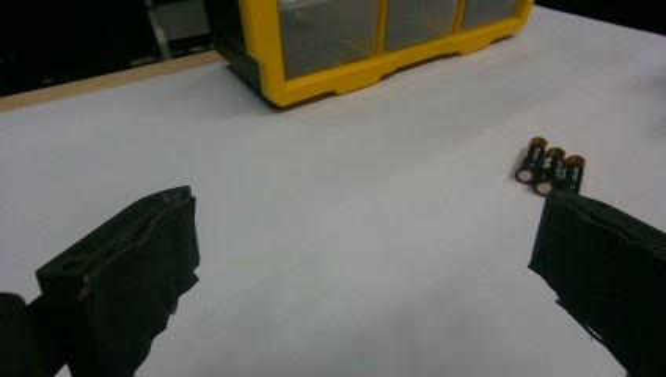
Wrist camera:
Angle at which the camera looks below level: 43 deg
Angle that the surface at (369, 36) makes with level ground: 89 deg
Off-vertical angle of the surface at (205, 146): 90 deg
